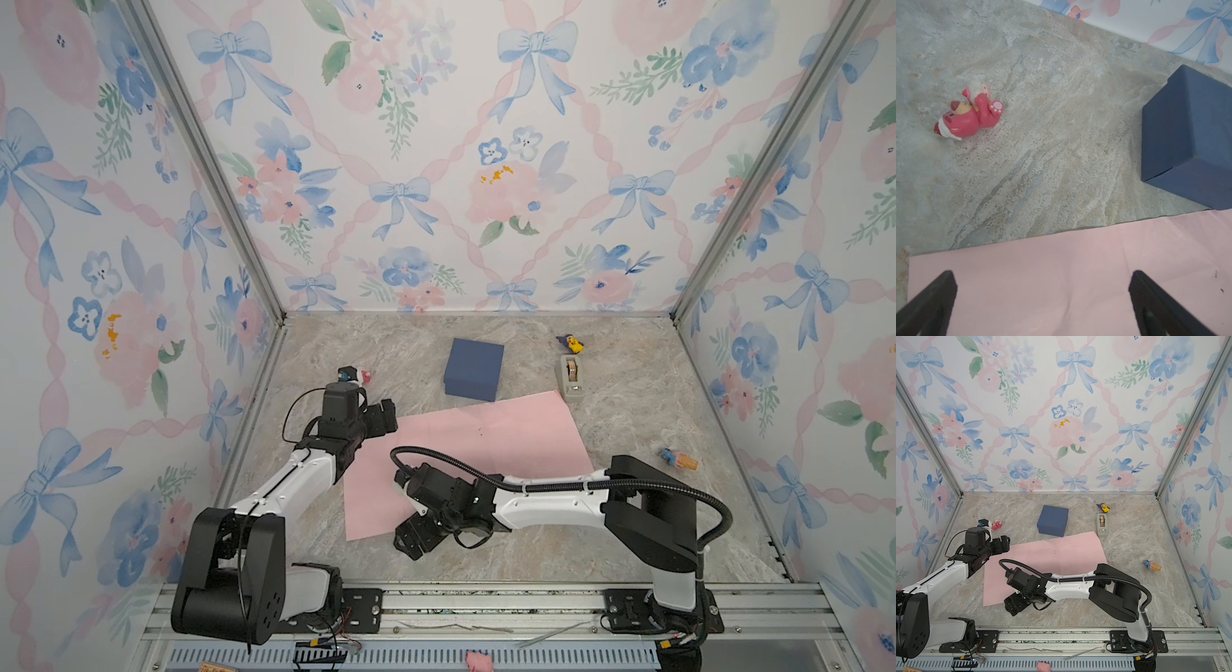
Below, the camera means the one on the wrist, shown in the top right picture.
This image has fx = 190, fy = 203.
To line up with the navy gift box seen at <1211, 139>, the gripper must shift right.
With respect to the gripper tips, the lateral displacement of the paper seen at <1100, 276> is 5.9 centimetres right.
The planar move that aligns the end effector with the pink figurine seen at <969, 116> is 7.0 centimetres left and 5.1 centimetres up.
